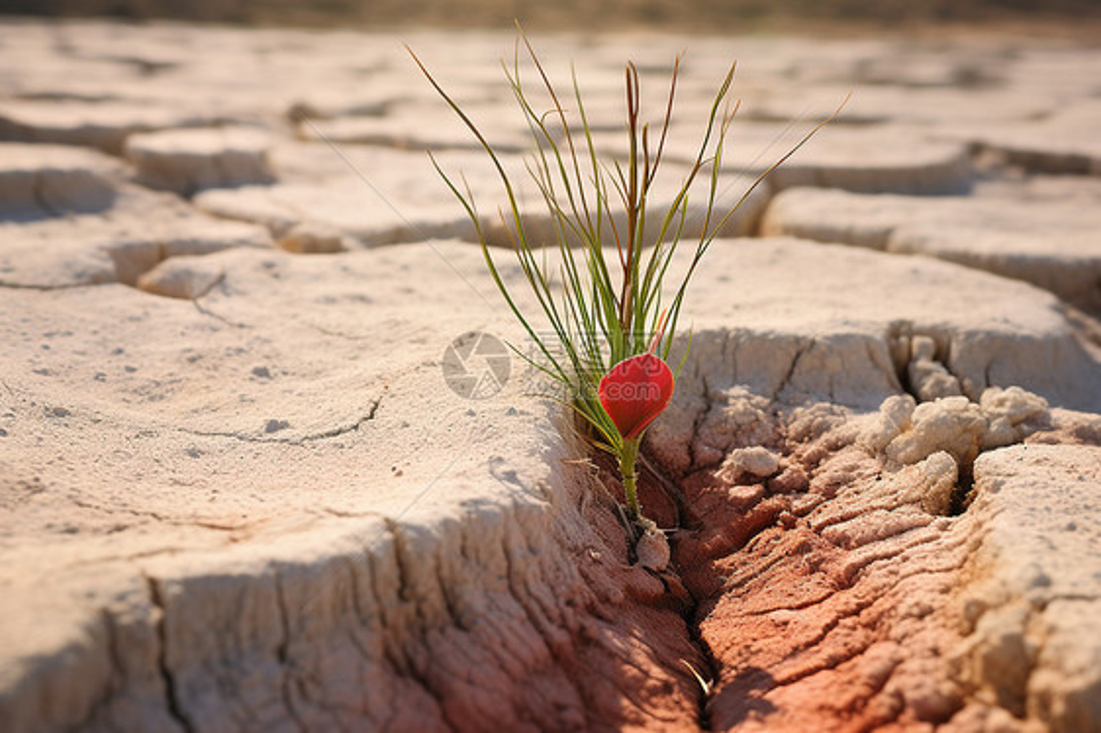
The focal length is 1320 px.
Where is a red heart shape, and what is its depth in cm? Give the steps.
Pixel: (635, 392)
Edges: (620, 434), (655, 357)
Span in the image = √((655 − 620)² + (434 − 357)²) = 85 px
Actual span ≈ 2.3 cm
Distance = focal length × actual span ÷ span in the image = 1320 × 2.3 ÷ 85 = 35.7 cm
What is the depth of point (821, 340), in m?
0.444
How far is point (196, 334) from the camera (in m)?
0.447
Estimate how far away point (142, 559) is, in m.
0.315
